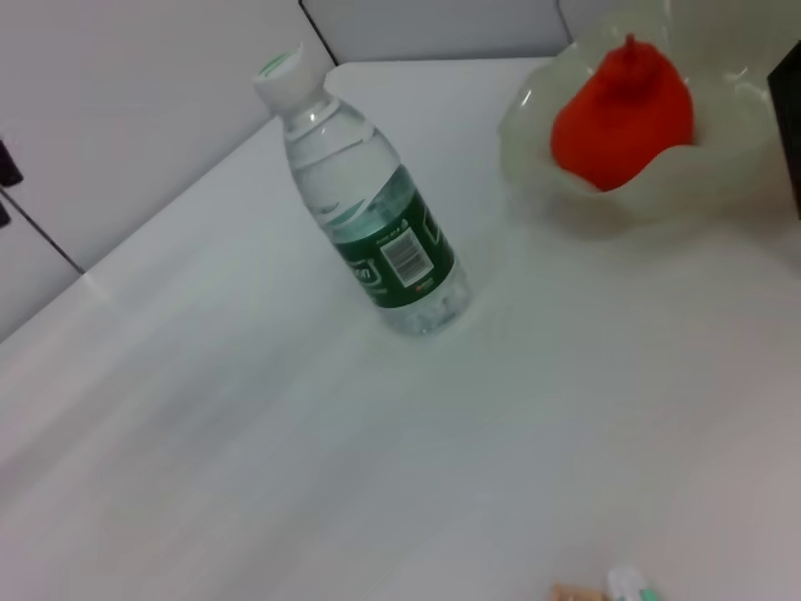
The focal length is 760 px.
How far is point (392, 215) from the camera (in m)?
0.42
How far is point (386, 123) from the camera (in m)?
0.76
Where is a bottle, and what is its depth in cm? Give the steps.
Location: (354, 184)
Edge pixels: (280, 56), (437, 329)
Span in pixels = sqrt((437 - 280)**2 + (329 - 56)**2) = 315 px
Actual span ~ 18.0 cm
Distance from the camera = focal length * actual span / span in pixels = 760 * 18.0 / 315 = 43.4 cm
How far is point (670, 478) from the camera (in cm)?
31.6
